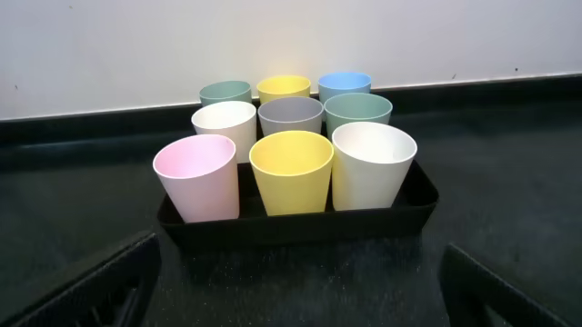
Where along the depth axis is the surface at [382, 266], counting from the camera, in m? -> 0.254 meters.
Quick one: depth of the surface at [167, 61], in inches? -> 17.9 inches.
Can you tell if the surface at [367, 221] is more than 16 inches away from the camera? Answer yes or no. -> No.
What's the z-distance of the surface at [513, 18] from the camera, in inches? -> 17.3 inches.
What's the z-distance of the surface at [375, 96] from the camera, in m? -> 0.349 meters.
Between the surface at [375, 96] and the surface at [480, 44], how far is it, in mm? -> 250 millimeters.
